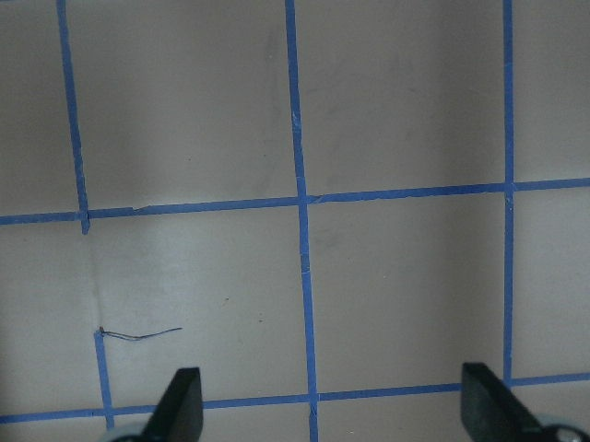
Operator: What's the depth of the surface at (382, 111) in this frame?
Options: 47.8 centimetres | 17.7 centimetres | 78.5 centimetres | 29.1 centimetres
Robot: 47.8 centimetres
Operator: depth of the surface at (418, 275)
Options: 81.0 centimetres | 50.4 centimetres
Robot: 50.4 centimetres
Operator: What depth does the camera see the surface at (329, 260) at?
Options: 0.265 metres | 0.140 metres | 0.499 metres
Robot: 0.499 metres
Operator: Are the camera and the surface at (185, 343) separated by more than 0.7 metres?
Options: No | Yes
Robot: No
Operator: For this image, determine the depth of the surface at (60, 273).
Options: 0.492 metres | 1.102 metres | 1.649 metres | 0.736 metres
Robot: 0.492 metres
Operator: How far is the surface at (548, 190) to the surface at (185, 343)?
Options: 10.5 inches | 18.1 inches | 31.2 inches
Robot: 18.1 inches
